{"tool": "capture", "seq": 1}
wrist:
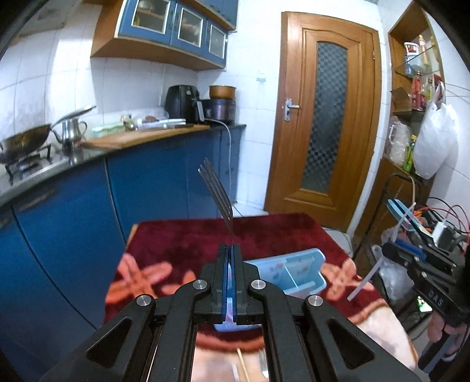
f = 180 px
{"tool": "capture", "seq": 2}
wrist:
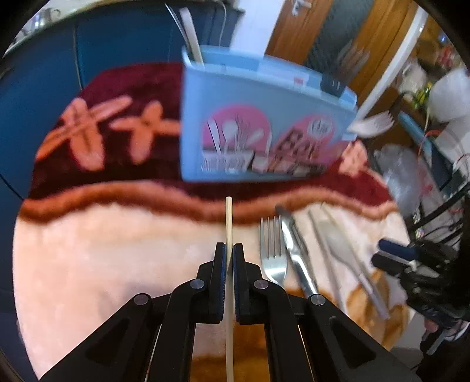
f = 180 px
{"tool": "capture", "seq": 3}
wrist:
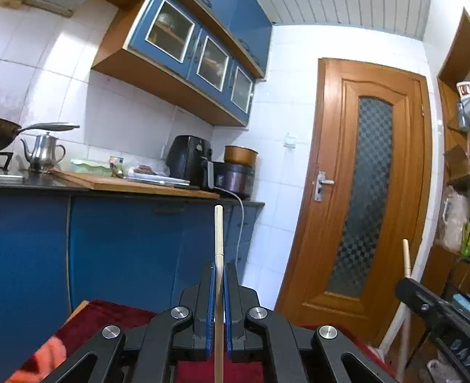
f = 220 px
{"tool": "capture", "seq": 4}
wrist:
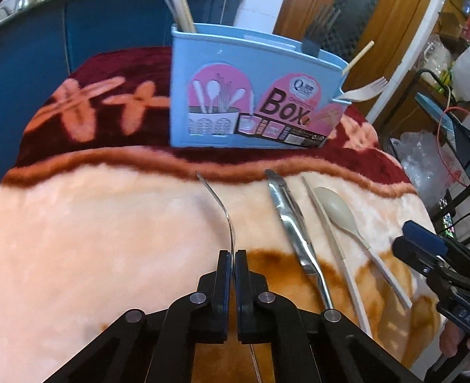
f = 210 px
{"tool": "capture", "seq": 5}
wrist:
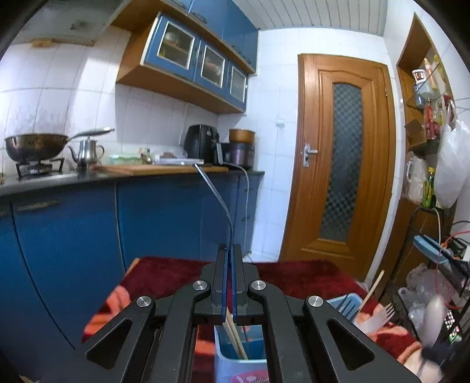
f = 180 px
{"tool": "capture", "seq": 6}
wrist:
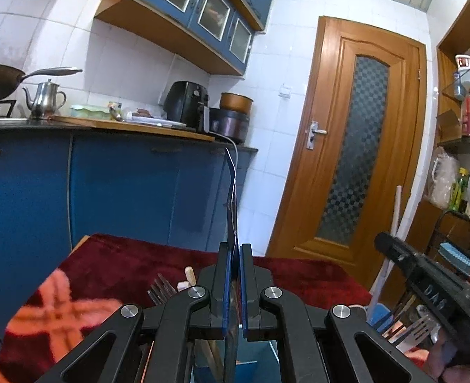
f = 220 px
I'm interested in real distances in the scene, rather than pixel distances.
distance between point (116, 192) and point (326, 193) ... 117.1 cm
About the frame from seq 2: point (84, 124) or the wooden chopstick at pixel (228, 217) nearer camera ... the wooden chopstick at pixel (228, 217)
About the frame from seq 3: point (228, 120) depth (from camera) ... 152.3 cm
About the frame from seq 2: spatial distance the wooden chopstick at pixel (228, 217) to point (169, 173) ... 7.5 cm
